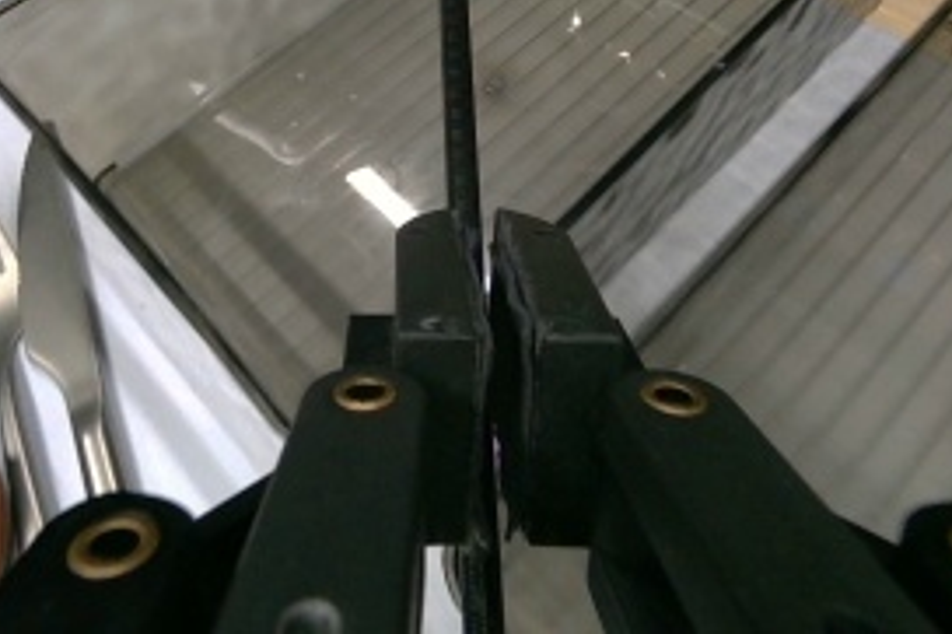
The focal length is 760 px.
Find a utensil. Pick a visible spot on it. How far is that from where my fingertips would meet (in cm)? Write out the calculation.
Where the fingertips would meet: pixel (458, 257), depth ≈ 11.2 cm
Utensil: pixel (61, 327), depth ≈ 23.7 cm
Ahead = object depth − fingertip depth = 23.7 − 11.2 = 12.5 cm
Right of the fingertips ≈ -11.4 cm
Down from the fingertips ≈ 2.9 cm
Total distance = √(ahead² + right² + down²) = √(12.5² + (-11.4)² + 2.9²) = 17.2 cm
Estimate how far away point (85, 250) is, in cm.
25.5
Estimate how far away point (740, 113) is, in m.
0.21
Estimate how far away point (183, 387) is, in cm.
22.6
